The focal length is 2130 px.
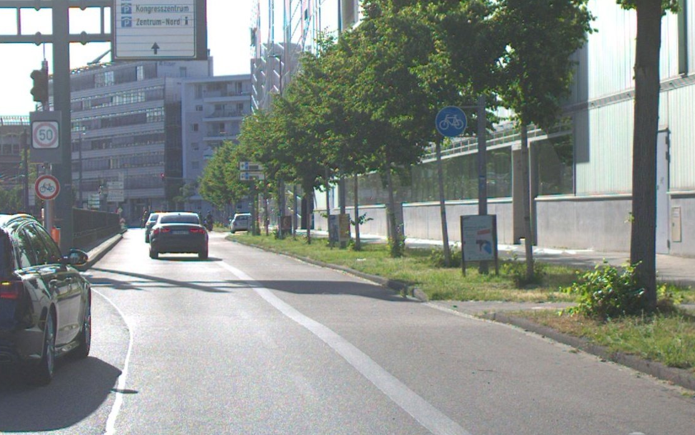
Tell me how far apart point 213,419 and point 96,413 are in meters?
1.04

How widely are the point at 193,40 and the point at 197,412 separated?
134ft

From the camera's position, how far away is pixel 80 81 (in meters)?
50.1

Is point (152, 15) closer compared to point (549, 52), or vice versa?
point (549, 52)

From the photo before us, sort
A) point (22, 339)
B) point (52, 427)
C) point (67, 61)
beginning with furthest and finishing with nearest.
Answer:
point (67, 61) > point (22, 339) > point (52, 427)

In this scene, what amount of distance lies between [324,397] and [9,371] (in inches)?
105

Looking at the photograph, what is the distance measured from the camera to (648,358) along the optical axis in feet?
67.7

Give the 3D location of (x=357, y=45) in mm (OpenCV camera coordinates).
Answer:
(298, -5169, 64880)

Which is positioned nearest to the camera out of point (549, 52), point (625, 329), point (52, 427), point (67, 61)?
point (52, 427)

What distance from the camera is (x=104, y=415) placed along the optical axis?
16.0m

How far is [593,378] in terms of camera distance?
779 inches

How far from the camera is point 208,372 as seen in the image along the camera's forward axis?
784 inches

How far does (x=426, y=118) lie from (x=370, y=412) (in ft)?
98.1

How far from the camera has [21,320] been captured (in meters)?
16.5

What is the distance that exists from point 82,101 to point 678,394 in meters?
33.3

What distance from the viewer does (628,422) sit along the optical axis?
52.1 feet

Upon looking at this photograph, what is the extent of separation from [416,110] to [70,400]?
91.8ft

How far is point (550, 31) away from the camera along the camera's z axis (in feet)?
112

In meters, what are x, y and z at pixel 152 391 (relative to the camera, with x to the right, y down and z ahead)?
(-1.65, 1.46, 18.06)

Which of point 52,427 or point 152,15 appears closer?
point 52,427

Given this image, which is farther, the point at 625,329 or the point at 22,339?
the point at 625,329

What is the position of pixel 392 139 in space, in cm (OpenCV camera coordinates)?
(115, -197, 5462)

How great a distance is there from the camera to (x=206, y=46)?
185ft
